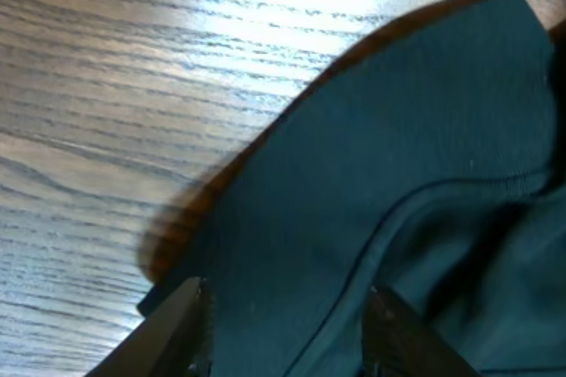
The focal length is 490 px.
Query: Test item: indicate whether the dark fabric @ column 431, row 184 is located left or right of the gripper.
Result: right
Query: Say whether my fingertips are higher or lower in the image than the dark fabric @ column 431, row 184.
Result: lower
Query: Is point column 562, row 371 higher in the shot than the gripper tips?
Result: no
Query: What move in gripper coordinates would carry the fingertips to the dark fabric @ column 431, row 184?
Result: right: 5.1 centimetres, down: 2.2 centimetres and forward: 7.8 centimetres
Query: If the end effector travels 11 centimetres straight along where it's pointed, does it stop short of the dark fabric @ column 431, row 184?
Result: no
